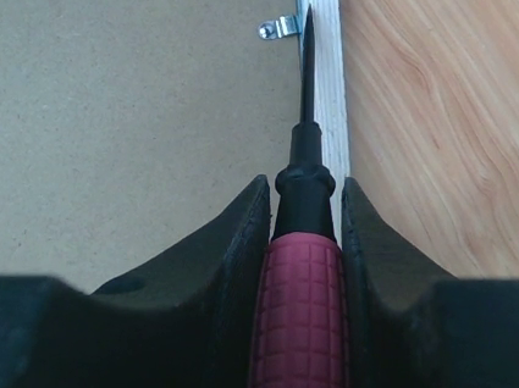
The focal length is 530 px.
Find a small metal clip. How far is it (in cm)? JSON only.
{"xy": [280, 27], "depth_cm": 21.5}
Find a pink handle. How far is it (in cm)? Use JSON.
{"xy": [298, 371], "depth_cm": 9.6}
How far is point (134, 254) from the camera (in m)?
0.197
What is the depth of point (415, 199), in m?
0.226
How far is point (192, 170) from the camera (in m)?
0.204
